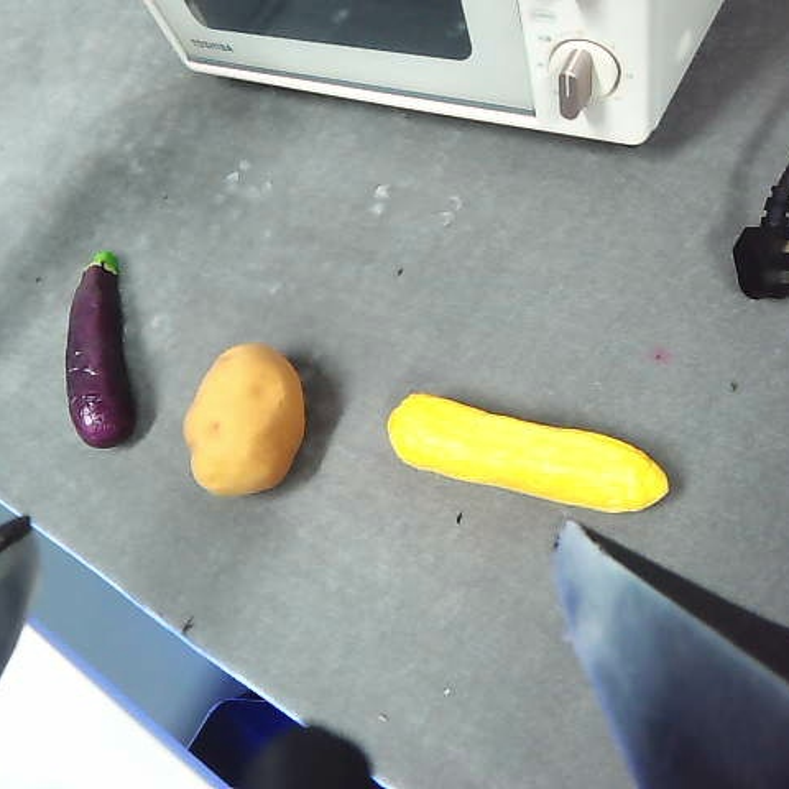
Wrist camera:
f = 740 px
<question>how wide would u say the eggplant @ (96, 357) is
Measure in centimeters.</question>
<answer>3.8 centimeters.</answer>
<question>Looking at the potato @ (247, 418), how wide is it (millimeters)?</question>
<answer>67 millimeters.</answer>
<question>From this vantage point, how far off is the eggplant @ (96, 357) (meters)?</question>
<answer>0.484 meters.</answer>
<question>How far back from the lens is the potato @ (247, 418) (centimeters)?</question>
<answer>39.4 centimeters.</answer>
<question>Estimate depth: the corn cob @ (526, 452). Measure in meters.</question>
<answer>0.351 meters.</answer>
